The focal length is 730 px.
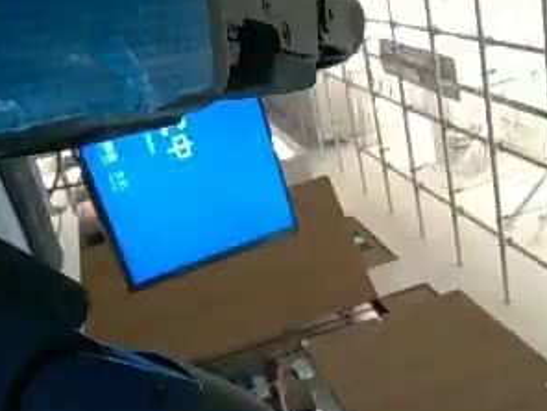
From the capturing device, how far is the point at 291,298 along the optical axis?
3.366 meters

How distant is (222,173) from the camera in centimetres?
126.8

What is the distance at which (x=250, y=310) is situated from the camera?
10.848ft

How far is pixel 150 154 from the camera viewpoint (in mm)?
1222

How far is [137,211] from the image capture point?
4.049ft

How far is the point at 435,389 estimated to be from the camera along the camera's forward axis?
2.809 m

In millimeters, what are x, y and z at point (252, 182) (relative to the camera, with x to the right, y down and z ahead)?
(-39, -40, 1290)

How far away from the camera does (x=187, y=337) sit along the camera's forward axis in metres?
3.206

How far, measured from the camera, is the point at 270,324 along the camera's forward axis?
10.853 feet

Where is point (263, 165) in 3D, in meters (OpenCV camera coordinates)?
(-0.020, -0.069, 1.291)

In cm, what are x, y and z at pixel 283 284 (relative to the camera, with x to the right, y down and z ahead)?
(4.3, 36.9, 338.3)

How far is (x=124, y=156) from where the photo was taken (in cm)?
120.8
